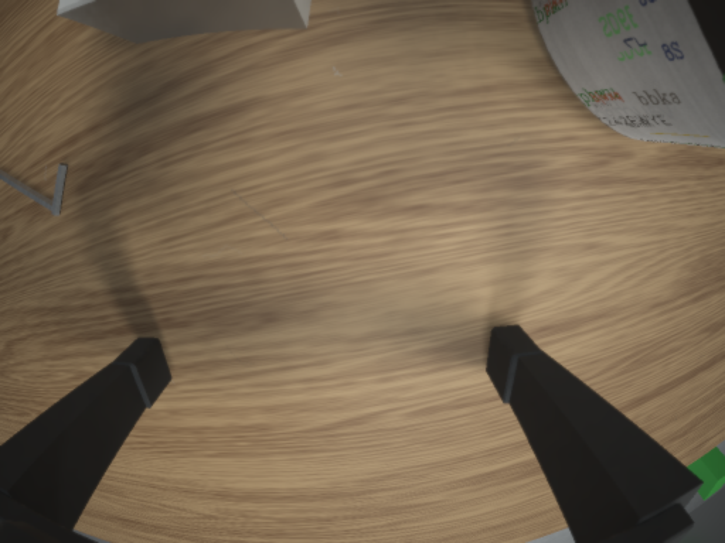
Work out whether pixel [217, 528] or the hex key at [37, 195] is the more distant one. Answer: Pixel [217, 528].
Depth estimate for pixel [227, 424], please. Answer: 11.5 cm.
Tell me the distance from the camera to pixel [95, 365]. Answer: 10.8 cm.
What distance is pixel [373, 112] from the camera at? Answer: 8.1 cm.
